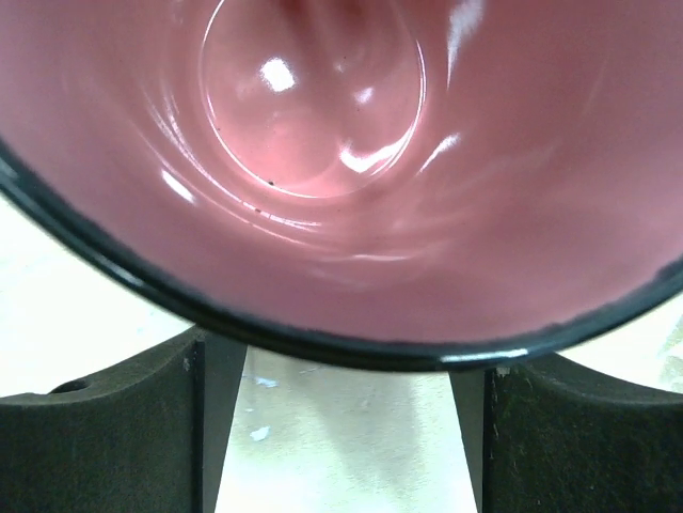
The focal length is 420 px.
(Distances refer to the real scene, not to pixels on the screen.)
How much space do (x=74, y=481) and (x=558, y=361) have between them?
0.091 m

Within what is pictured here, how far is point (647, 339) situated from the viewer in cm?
19.8

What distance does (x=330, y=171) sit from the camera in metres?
0.145

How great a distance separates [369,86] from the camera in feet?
0.473

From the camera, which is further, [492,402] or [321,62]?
[321,62]

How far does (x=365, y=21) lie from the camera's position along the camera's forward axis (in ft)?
0.462

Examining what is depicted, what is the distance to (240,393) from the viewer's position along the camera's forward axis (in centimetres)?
16.0

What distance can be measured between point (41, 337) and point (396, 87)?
0.490ft

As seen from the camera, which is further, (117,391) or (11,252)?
(11,252)

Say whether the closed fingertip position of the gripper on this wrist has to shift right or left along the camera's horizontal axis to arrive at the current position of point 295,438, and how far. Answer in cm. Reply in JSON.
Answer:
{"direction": "left", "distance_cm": 2.0}

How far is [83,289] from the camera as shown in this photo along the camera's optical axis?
14.2cm

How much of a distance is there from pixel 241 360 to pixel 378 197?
0.071 meters

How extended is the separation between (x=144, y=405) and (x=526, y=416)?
0.072 metres

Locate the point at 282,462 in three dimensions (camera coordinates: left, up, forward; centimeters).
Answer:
(2.7, -8.1, 16.9)

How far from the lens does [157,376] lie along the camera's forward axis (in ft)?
0.268

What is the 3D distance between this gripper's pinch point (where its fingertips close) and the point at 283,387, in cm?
4.3

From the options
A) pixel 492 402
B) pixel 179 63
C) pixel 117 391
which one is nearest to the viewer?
pixel 117 391

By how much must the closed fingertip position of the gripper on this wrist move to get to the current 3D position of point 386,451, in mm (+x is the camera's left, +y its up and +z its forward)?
(-17, -65, 29)

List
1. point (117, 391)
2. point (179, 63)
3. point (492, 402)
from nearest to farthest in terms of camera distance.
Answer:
point (117, 391) < point (492, 402) < point (179, 63)

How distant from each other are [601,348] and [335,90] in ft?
0.542

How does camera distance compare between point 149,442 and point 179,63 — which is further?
point 179,63

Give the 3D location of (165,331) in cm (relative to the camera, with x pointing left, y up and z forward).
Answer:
(6.6, -2.5, 15.0)

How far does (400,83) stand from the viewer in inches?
5.69

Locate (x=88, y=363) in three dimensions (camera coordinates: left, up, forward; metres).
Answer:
(0.092, -0.036, 0.146)

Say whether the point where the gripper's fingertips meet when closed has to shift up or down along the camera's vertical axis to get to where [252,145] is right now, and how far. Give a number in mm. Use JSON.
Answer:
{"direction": "up", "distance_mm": 55}

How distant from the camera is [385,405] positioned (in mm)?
174

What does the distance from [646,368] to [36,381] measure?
260 millimetres
